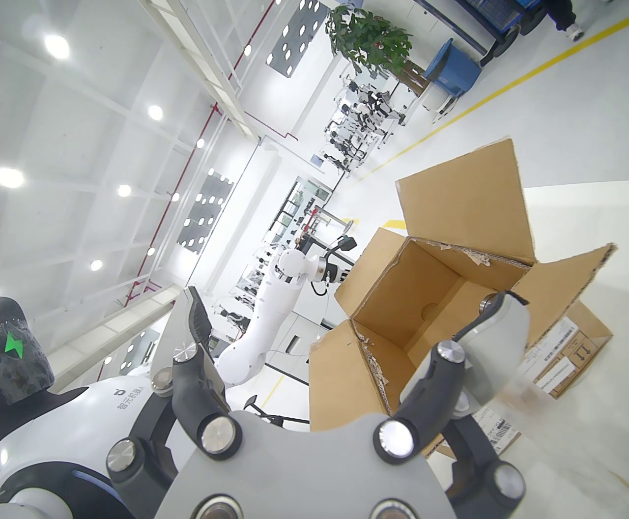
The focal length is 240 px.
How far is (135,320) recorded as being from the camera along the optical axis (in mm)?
4013

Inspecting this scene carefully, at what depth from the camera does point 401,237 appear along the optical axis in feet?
1.753

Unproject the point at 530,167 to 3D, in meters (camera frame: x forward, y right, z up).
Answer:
(1.400, 1.203, 0.444)

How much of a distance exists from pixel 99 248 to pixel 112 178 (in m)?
1.062

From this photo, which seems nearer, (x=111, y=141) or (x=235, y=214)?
(x=111, y=141)

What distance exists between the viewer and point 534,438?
10.43 inches

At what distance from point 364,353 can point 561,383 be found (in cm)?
25.1

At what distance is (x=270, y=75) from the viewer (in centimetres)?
455.9

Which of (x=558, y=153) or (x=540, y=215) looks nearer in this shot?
(x=540, y=215)

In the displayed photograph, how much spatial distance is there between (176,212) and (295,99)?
317.5 centimetres

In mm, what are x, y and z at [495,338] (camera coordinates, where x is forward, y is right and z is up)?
(76, 54, -30)

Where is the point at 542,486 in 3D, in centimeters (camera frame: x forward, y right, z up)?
(24.4, 25.1, -28.5)

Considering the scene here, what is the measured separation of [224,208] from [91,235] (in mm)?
2159

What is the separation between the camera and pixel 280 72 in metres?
4.551

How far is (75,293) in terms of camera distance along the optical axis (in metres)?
3.155

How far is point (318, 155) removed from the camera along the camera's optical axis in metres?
4.831

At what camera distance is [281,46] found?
171.89 inches

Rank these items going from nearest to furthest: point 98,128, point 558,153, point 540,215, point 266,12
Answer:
point 540,215 → point 558,153 → point 98,128 → point 266,12

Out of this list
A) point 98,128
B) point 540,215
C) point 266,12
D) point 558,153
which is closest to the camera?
point 540,215

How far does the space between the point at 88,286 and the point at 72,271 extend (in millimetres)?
450

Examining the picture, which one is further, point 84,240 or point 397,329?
point 84,240

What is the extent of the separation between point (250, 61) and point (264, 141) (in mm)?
1305

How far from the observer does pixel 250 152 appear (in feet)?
15.566
